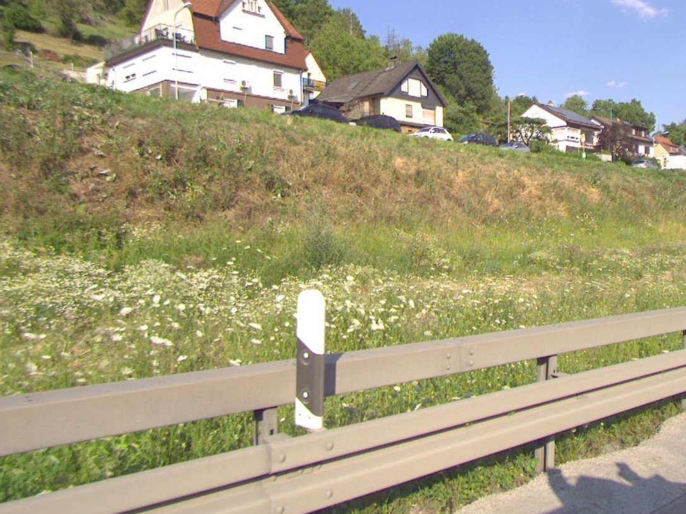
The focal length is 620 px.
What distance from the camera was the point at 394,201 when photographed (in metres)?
23.4

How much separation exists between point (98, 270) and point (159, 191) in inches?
244

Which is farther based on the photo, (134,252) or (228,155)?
(228,155)

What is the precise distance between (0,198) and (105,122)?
200 inches

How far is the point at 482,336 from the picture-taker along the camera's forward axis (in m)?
7.41

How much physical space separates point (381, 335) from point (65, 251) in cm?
801

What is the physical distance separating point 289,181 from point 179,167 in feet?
11.8

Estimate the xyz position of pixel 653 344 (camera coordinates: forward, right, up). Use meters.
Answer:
(8.19, 4.27, -1.17)

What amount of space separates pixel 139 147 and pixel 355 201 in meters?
7.15

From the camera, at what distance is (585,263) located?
19.7 meters

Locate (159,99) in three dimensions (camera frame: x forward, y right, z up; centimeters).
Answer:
(2383, -671, 562)

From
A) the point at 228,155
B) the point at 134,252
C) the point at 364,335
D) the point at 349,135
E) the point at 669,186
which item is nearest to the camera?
the point at 364,335

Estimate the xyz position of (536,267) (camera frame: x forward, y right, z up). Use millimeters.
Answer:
(18997, 6070, -323)

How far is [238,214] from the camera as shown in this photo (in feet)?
56.2

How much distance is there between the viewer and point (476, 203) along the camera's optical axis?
27383 millimetres

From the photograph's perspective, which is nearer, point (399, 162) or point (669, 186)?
point (399, 162)

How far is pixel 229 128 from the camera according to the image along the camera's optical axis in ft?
63.5

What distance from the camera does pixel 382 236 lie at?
58.8 ft

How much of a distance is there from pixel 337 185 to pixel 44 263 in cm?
1219

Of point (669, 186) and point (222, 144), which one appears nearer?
point (222, 144)

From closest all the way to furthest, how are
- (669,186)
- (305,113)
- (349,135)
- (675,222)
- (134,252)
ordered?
(134,252) < (349,135) < (305,113) < (675,222) < (669,186)

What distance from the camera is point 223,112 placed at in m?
23.3

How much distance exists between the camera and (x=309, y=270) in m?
13.9
